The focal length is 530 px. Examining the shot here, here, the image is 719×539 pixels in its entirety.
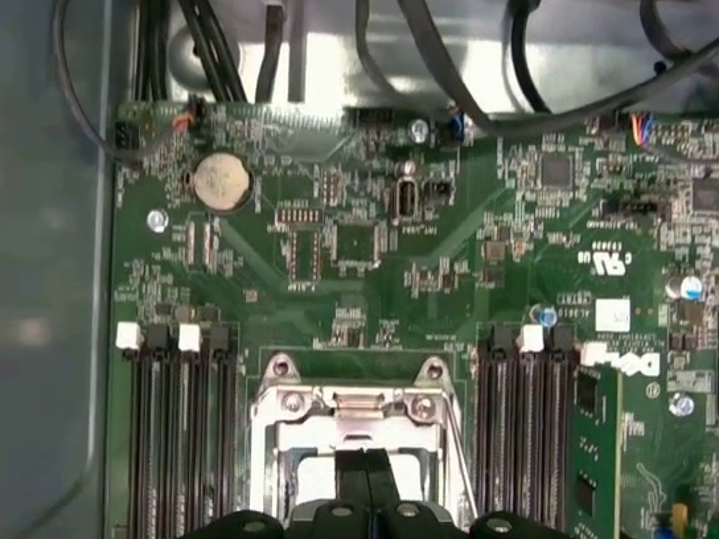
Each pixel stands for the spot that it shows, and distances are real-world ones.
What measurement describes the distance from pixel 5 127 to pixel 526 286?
0.563 ft

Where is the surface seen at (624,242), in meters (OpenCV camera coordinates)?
(0.098, -0.010, 0.199)

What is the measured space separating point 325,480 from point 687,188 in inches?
6.71

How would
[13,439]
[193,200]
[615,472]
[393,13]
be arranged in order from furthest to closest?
[393,13]
[193,200]
[615,472]
[13,439]

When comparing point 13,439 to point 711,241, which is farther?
point 711,241

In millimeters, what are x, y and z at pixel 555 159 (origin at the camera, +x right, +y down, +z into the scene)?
(73, -41, 197)

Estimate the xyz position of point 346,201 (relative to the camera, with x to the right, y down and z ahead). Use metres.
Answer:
(-0.005, -0.025, 0.192)

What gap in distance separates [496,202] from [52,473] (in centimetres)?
17.2

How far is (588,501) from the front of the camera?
178mm

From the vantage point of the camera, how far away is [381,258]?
193 mm

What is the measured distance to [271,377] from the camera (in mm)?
188

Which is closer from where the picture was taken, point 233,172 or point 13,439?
point 13,439

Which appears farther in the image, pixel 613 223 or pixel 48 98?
pixel 613 223

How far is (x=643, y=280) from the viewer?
0.200 meters

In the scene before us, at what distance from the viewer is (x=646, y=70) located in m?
0.214

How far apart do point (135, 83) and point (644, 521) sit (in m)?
0.255

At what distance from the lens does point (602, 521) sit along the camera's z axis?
172mm

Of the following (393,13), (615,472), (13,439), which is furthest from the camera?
(393,13)

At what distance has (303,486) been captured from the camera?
0.182 m

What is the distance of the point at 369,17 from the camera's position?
206mm

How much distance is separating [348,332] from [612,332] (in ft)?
0.322

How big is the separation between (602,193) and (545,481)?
108 millimetres

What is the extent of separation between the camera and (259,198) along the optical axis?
19.0 cm
